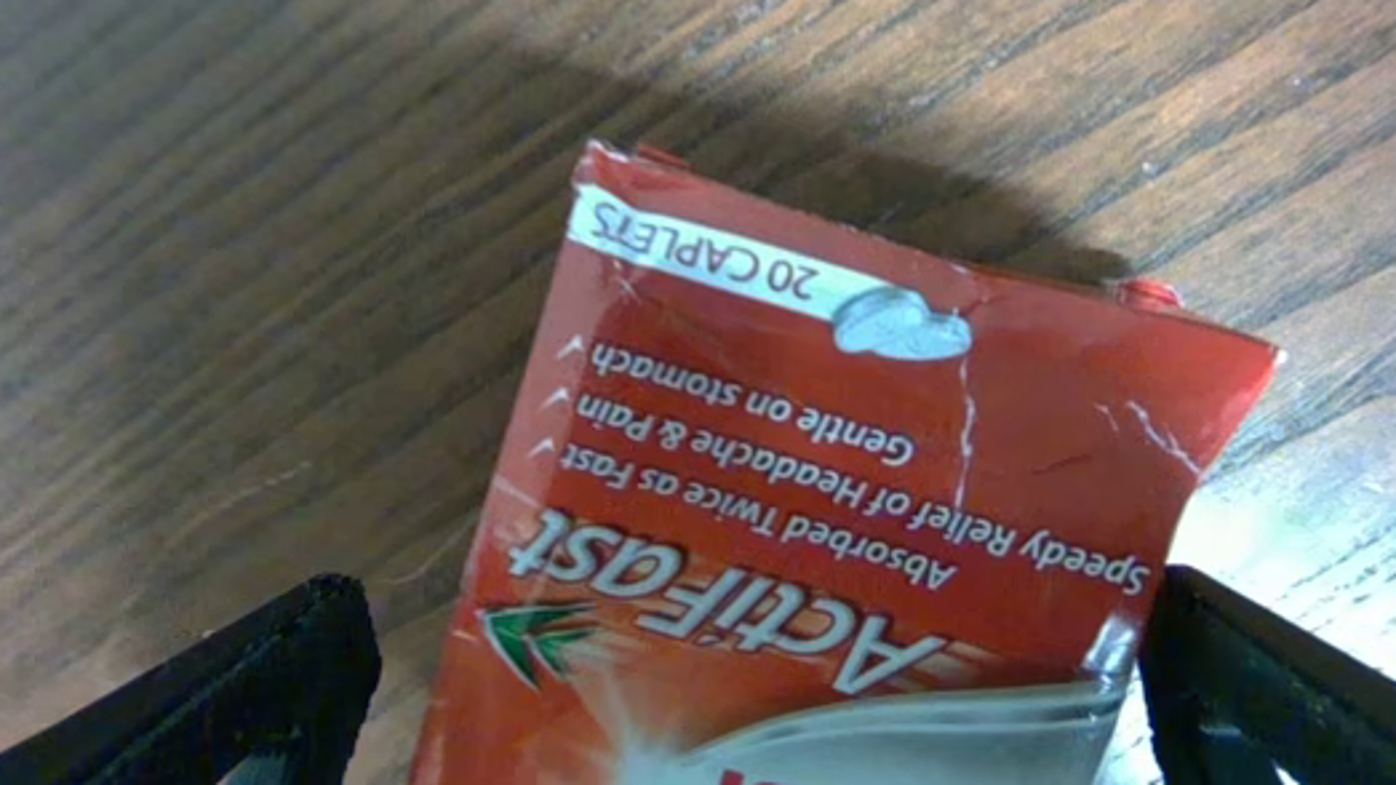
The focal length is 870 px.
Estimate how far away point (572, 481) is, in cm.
8.5
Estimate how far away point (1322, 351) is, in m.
0.114
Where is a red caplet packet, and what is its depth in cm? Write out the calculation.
Position in the image: (863, 492)
Opposite edges: (501, 459), (1143, 632)
Size in pixels = √((1143 - 501)² + (632 - 459)²) = 665 px
Real size ≈ 6.4 cm
Distance from the camera = focal length × real size / size in pixels = 870 × 6.4 / 665 = 8.4 cm
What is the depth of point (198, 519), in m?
0.123
